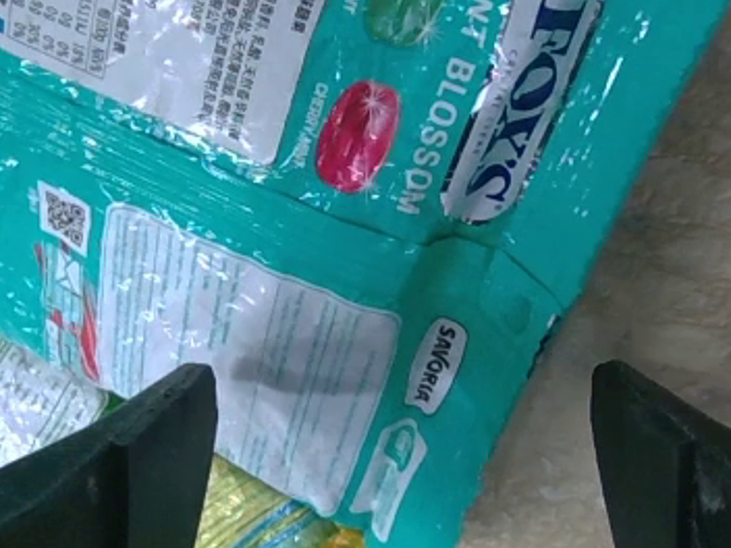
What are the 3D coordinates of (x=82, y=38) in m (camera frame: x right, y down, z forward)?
(-0.046, -0.038, 0.134)

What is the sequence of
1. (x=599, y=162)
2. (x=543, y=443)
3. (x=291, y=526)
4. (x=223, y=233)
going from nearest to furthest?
(x=599, y=162), (x=223, y=233), (x=543, y=443), (x=291, y=526)

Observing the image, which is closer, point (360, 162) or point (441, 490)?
point (360, 162)

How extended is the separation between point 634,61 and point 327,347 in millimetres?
71

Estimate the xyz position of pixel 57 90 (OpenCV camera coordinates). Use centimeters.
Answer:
(-5.2, -3.1, 14.0)

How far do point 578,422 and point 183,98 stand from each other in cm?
9.4

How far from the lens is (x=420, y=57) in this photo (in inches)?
4.74

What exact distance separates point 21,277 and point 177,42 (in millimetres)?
69

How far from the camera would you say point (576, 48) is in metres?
0.116

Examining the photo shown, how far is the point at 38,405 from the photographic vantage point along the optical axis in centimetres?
19.7

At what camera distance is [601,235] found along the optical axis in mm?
120

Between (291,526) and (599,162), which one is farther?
(291,526)

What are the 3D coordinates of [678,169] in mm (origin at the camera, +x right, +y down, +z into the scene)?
(51, -17, 132)

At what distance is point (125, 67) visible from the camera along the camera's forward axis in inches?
5.25

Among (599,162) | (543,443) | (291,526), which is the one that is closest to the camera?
(599,162)

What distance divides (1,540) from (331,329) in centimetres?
7.7

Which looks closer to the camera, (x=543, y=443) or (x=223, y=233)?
(x=223, y=233)

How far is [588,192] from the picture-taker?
0.393ft

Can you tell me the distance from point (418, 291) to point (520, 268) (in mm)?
18

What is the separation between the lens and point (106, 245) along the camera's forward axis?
0.153 m

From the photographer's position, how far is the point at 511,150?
5.01 inches

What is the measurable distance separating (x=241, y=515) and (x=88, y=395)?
1.82 inches

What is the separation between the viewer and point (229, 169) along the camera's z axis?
0.135 metres
